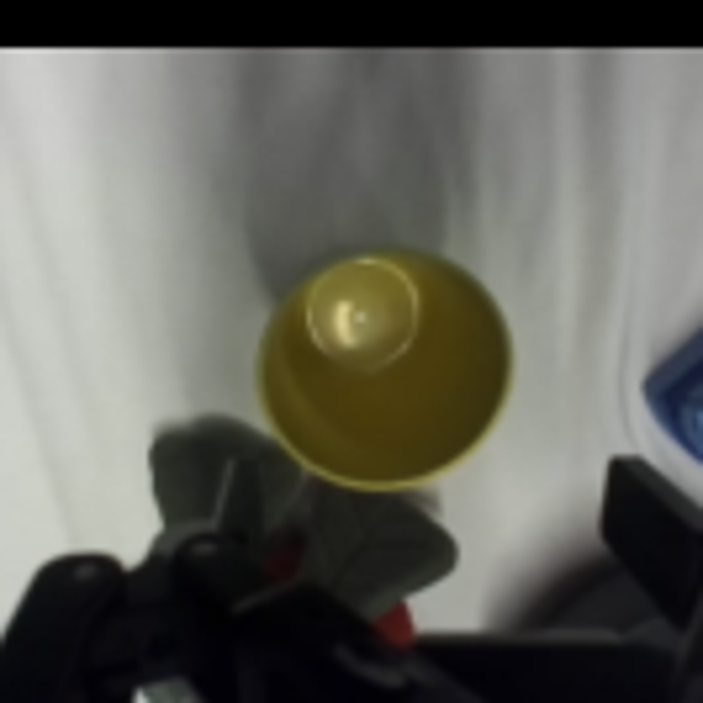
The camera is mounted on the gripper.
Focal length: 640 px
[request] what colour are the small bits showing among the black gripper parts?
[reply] red
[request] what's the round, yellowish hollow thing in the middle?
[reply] a cup
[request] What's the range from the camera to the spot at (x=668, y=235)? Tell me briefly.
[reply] Its depth is about 27 cm.
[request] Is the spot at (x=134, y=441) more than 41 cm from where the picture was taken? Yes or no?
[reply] no
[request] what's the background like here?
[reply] it's a pale, whitish surface with soft grey shadows and streaks.
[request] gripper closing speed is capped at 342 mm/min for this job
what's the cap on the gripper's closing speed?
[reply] it's capped at 342 mm/min.
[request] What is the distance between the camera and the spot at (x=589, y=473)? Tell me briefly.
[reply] About 30 cm from the camera.
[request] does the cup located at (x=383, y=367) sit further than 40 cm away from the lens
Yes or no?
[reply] no
